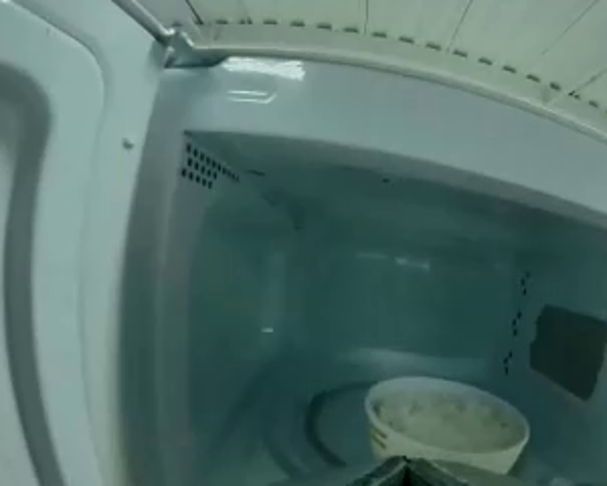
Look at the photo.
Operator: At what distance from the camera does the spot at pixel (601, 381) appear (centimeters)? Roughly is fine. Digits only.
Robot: 14
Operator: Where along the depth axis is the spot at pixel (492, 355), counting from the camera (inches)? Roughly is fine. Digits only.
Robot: 13
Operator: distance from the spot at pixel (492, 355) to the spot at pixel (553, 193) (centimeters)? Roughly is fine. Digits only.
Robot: 32
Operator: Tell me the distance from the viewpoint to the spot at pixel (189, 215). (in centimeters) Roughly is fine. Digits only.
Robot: 14
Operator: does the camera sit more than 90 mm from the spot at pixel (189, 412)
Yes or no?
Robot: Yes
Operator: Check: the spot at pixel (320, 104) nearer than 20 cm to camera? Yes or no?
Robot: Yes
